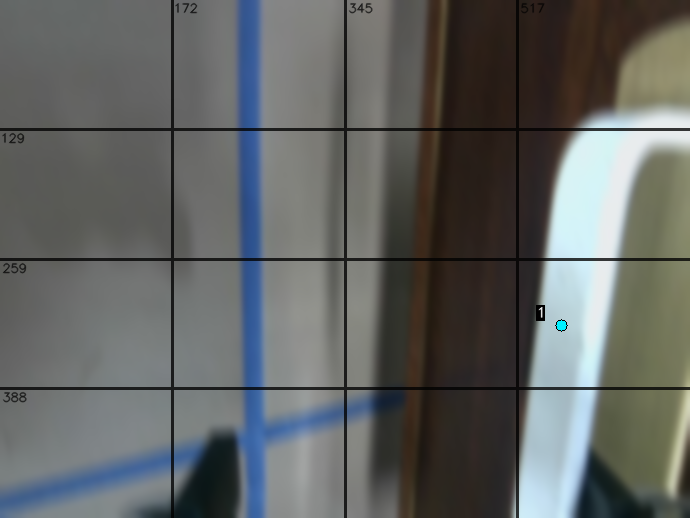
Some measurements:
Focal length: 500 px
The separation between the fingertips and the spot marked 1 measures 3 inches.
